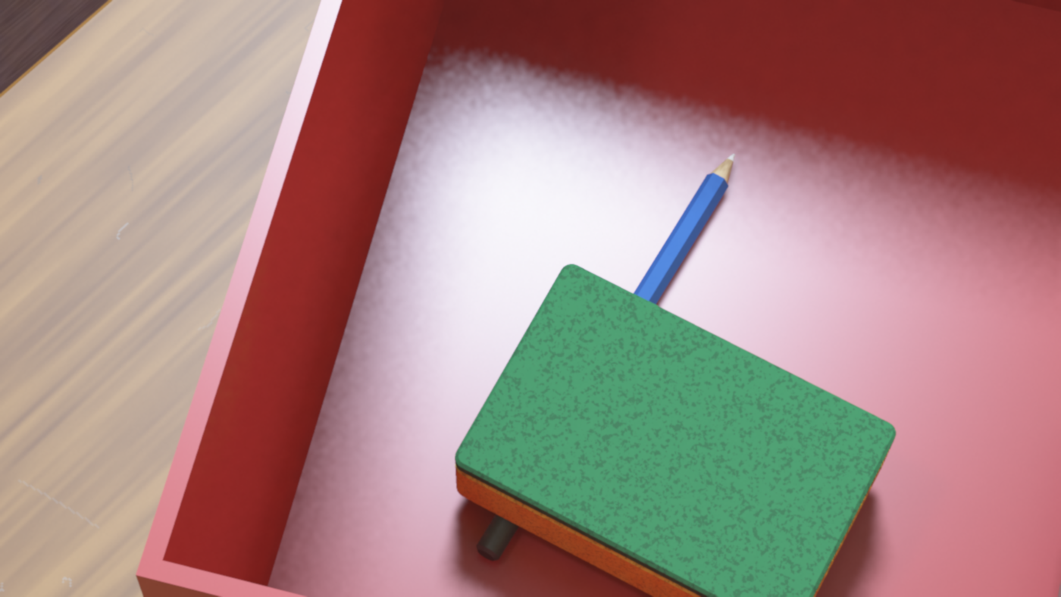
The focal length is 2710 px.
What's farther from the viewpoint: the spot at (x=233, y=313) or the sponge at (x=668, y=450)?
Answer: sponge at (x=668, y=450)
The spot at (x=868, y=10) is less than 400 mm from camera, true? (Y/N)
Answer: N
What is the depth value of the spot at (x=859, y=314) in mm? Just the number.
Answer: 809
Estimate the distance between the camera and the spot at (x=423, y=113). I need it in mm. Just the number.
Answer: 831
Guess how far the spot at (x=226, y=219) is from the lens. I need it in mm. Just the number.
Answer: 818
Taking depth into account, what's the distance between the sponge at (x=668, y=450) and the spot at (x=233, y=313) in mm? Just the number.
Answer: 169
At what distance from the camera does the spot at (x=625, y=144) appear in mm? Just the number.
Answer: 829
